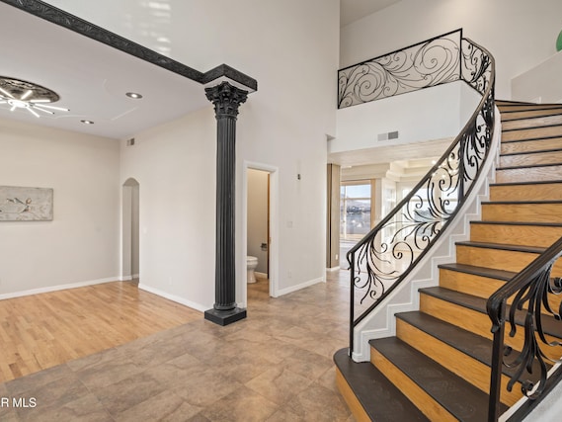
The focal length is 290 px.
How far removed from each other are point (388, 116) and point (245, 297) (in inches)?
166

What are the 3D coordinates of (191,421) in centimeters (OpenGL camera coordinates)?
(-63, -147, -202)

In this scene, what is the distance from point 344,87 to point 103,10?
15.7 feet

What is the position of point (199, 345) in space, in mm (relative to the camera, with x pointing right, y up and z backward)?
(-893, -1466, -3151)

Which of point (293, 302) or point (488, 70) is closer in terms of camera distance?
point (293, 302)

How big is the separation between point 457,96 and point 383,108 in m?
1.25

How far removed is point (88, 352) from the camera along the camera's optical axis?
9.92 feet

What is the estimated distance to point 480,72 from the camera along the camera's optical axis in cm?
490

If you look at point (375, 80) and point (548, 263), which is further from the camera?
point (375, 80)

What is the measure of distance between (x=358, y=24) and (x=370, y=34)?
21.6 inches

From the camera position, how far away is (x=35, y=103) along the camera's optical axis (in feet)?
13.5

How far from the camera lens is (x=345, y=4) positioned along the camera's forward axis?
7333mm

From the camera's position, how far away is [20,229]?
499 centimetres

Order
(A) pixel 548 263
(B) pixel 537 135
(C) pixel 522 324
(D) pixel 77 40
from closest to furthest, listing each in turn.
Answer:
(A) pixel 548 263
(C) pixel 522 324
(D) pixel 77 40
(B) pixel 537 135

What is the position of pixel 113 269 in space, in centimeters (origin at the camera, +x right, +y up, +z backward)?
(-355, -123, -613)

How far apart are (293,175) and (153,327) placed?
10.5 ft

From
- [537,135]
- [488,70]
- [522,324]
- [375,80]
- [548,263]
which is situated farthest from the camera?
[375,80]

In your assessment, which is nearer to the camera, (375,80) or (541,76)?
(541,76)

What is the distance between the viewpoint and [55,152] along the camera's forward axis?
5.39m

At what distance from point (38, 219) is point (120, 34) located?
395 cm

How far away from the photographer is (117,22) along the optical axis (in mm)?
2963

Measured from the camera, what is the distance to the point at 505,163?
3.33 m

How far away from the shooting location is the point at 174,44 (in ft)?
11.3
